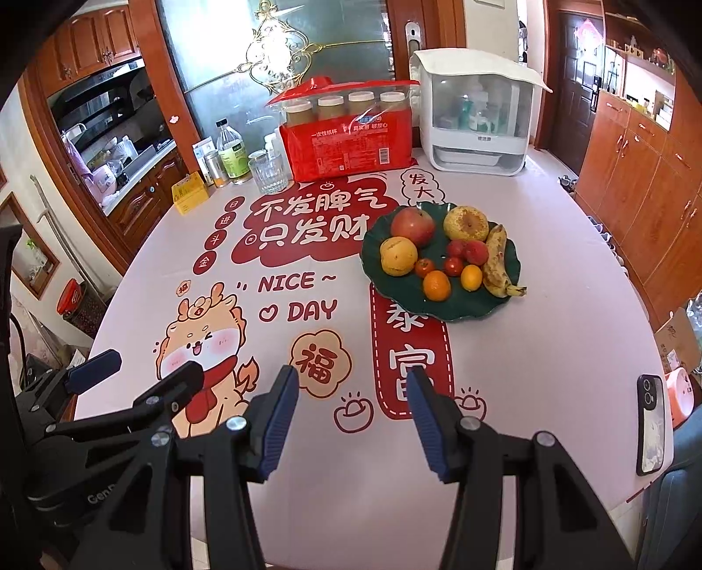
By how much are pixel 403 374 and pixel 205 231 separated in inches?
20.62

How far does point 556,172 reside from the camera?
1.821 metres

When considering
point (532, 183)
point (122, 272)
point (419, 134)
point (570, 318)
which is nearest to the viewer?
point (570, 318)

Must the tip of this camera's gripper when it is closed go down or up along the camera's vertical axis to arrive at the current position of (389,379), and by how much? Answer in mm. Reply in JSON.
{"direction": "down", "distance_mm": 52}

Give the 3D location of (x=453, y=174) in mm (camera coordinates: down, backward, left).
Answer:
(-294, -539, -234)

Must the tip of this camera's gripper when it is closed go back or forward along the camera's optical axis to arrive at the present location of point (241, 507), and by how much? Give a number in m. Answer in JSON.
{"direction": "back", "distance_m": 0.085}

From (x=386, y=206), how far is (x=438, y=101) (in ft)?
0.854

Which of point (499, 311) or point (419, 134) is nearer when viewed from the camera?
point (499, 311)

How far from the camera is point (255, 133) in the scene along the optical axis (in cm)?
61.6

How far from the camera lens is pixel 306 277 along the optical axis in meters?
0.405

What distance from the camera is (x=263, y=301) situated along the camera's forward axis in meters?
0.389

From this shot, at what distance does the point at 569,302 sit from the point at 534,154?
2819 mm

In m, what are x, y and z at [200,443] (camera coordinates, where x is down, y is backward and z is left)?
(0.046, -0.068, 0.049)

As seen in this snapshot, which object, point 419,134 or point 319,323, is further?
point 419,134

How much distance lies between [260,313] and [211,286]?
13.3cm

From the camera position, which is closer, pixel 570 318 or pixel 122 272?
pixel 570 318

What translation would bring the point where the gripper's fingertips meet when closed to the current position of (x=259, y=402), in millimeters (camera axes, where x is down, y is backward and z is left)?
(1, 39, 35)

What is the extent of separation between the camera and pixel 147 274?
1.602 feet

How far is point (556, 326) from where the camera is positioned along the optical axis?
298mm

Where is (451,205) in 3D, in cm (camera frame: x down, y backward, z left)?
(-16.8, -42.4, -17.3)

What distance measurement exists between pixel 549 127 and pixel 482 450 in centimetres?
349.9

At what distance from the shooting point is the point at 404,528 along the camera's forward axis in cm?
19.7

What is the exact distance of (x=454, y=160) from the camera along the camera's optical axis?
52.6 centimetres

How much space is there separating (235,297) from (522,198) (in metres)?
0.605

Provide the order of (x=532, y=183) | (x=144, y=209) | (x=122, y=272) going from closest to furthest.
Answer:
(x=532, y=183) → (x=122, y=272) → (x=144, y=209)

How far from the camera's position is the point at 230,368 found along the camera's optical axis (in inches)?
12.98

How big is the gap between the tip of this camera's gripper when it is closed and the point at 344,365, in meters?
0.191
